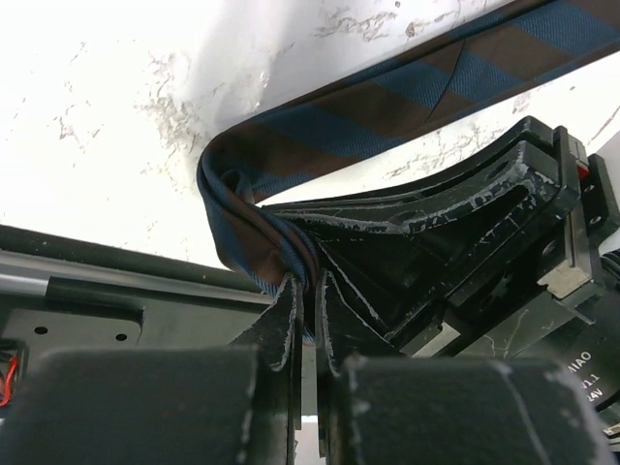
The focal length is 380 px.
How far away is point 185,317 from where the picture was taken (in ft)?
0.798

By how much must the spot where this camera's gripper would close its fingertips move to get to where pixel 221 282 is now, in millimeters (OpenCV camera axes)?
(-59, 13, 95)

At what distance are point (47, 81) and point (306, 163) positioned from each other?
11.8 centimetres

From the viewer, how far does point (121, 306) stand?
0.732ft

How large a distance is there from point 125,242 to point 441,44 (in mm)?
195

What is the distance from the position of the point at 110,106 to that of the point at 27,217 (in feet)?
0.230

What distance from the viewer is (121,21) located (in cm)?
14.8

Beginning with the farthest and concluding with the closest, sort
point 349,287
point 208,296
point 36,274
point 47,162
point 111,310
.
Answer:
1. point 208,296
2. point 111,310
3. point 36,274
4. point 47,162
5. point 349,287

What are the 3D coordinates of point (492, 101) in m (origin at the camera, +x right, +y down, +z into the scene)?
(0.103, -0.078, 0.220)

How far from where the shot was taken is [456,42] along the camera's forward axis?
0.634ft

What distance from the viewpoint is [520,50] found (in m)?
0.207

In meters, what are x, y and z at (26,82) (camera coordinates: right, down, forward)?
(-0.115, -0.060, 0.150)

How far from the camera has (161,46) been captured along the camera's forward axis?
15.7cm

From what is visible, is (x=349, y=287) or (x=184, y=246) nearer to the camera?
(x=349, y=287)

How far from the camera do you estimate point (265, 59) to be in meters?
0.173

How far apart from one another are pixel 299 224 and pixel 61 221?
0.123m

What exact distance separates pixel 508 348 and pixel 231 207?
0.110m

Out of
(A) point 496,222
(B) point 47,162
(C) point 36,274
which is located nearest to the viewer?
(A) point 496,222

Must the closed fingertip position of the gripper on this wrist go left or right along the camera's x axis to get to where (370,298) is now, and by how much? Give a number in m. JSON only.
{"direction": "right", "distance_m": 0.023}

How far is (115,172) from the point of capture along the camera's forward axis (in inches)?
7.10

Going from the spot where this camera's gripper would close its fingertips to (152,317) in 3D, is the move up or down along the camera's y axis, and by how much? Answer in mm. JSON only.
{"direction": "down", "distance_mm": 33}

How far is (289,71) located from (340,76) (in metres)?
0.026

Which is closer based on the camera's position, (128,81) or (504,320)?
(504,320)

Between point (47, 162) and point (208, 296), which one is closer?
point (47, 162)

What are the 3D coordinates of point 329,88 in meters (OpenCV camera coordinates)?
(0.007, -0.072, 0.187)

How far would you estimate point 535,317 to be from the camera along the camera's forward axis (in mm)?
97

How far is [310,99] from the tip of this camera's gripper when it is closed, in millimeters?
93
